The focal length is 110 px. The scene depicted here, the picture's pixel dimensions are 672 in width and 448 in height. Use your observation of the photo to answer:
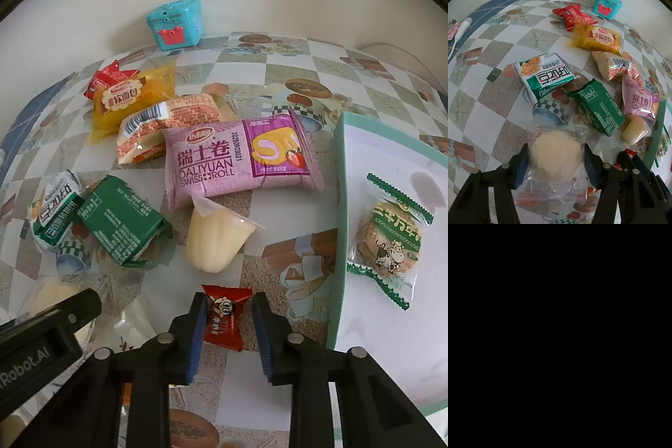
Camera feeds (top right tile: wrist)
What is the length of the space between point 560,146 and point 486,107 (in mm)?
125

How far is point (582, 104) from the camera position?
136 millimetres

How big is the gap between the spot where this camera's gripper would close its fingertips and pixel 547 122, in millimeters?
33

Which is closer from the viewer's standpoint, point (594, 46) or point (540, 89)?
point (540, 89)

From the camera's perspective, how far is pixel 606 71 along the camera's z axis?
13.3 cm

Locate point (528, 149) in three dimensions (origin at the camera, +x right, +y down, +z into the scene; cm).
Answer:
(-3.2, 3.9, 10.0)

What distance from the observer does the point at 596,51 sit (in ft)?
0.492

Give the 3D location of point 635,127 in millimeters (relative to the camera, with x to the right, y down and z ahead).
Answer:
(112, 20, 125)

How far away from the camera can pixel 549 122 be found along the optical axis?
0.141 metres

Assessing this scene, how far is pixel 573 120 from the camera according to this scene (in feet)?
0.478

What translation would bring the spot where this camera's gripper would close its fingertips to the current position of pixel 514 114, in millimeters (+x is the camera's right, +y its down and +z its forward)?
(-56, -39, 9)

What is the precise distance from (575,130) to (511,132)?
89 millimetres

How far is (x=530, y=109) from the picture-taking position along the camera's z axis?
141 mm

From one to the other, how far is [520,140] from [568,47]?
17.6cm

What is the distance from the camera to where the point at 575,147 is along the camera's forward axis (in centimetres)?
10.2

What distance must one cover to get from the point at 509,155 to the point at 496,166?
3.2cm

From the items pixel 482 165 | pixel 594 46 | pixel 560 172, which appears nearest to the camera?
pixel 560 172

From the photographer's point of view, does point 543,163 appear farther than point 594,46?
No

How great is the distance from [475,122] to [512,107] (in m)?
0.069

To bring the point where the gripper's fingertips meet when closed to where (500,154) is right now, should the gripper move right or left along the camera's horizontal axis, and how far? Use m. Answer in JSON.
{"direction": "left", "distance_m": 0.078}

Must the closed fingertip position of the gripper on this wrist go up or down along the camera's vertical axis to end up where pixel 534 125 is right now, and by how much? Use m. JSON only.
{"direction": "up", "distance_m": 0.024}

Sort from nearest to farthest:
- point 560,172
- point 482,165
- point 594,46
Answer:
point 560,172 → point 482,165 → point 594,46

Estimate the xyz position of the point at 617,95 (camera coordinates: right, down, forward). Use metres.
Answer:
(0.098, -0.028, 0.162)

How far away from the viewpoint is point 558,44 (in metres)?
0.167

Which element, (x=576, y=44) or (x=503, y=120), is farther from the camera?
(x=576, y=44)

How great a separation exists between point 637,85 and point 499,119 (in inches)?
8.47

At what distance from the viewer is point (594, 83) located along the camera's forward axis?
0.134 meters
